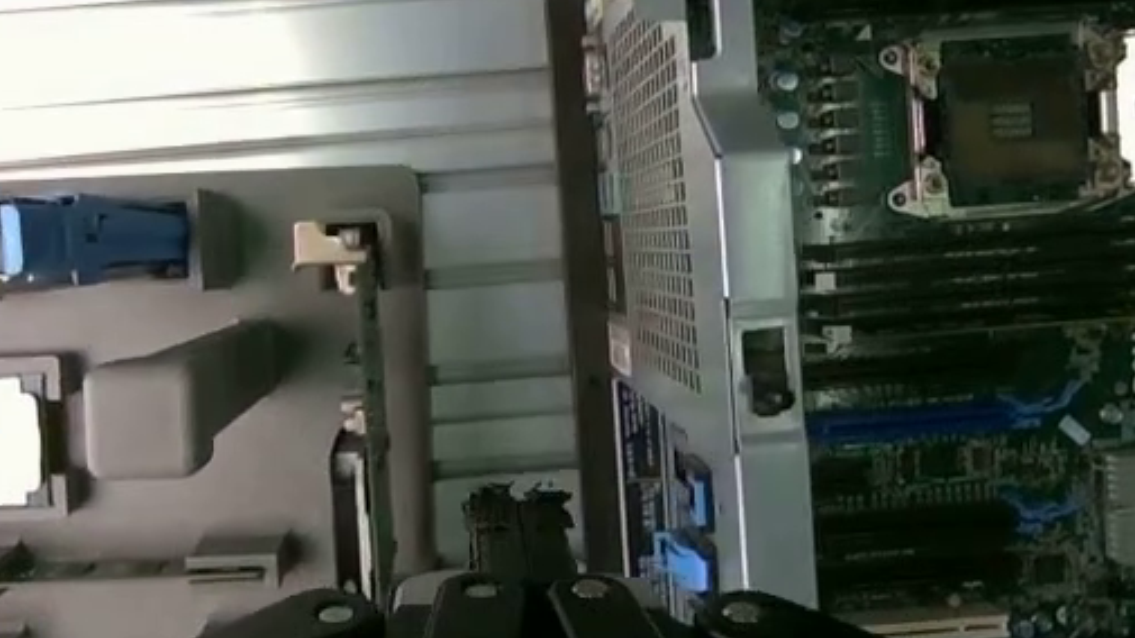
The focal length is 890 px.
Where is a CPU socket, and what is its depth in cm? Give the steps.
Position in the image: (1012, 108)
Opposite edges: (908, 127), (1114, 115)
Span in the image = √((1114 - 908)² + (127 - 115)²) = 206 px
Actual span ≈ 8.1 cm
Depth = focal length · actual span / span in the image = 890 · 8.1 / 206 = 35.0 cm
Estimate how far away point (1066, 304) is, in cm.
34.9
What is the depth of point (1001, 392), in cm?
35.0
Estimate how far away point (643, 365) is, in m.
0.29
